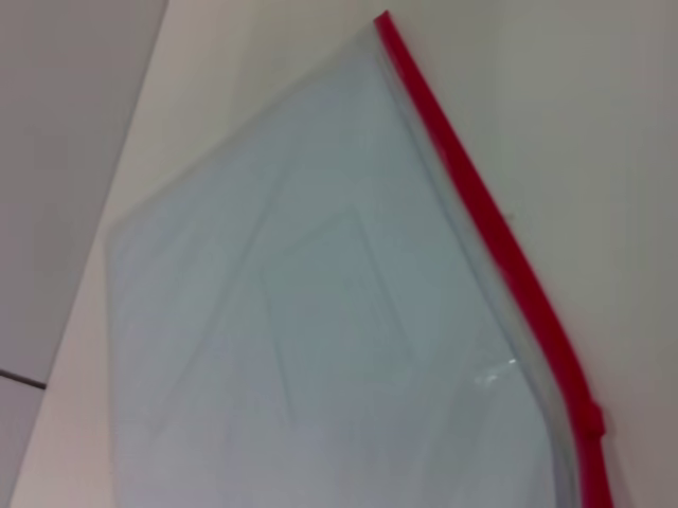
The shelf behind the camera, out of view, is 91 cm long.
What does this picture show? A translucent plastic pouch with a red zip strip along one edge lies on a pale surface.
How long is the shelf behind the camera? The shelf is 91 cm long.
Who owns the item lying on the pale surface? Can't tell from the photo
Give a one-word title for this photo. Pouch
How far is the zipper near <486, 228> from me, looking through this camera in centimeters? Somewhere near 26 cm.
